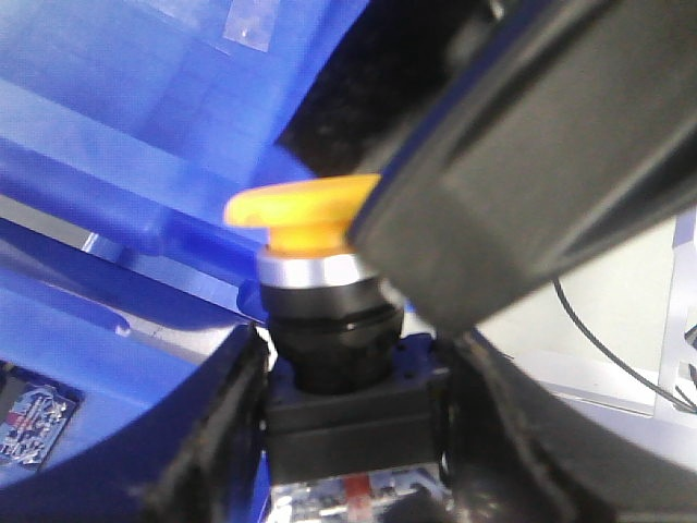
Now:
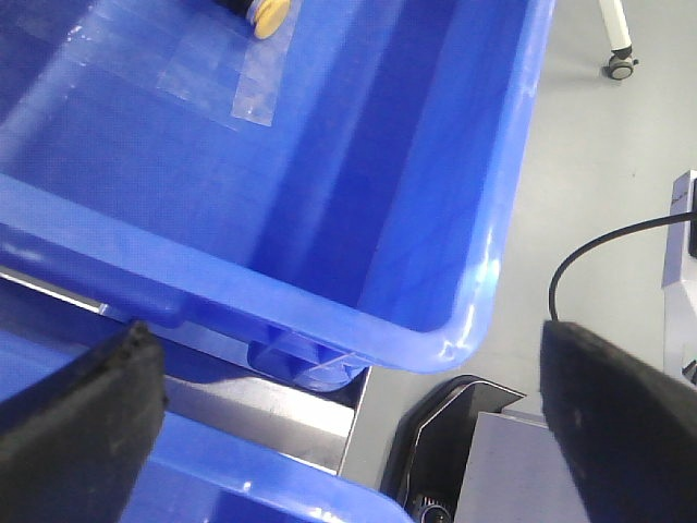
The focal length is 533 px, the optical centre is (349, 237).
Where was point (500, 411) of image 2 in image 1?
hidden
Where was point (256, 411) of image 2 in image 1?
hidden
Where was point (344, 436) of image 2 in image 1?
hidden
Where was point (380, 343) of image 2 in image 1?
hidden
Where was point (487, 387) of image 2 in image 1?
hidden
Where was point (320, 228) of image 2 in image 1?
hidden
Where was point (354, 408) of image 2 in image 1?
hidden
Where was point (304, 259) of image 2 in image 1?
hidden
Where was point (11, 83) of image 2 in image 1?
out of view
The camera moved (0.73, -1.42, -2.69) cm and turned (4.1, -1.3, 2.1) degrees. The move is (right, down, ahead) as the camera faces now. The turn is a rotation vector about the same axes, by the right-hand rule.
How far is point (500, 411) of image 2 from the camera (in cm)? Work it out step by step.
In image 1: hidden, so can't triangulate
Estimated depth ≈ 109.2 cm
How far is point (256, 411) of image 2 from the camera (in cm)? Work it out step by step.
In image 1: hidden, so can't triangulate
Estimated depth ≈ 31.7 cm
